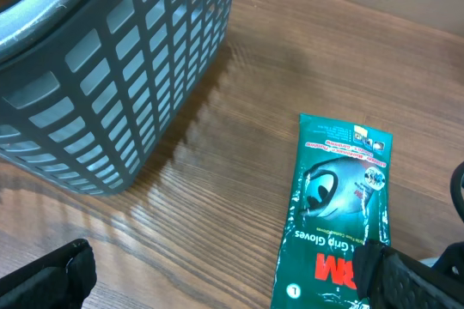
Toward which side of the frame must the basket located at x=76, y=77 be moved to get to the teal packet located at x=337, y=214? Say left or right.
right

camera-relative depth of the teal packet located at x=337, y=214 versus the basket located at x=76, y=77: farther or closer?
farther

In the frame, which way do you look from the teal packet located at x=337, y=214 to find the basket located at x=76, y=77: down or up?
up

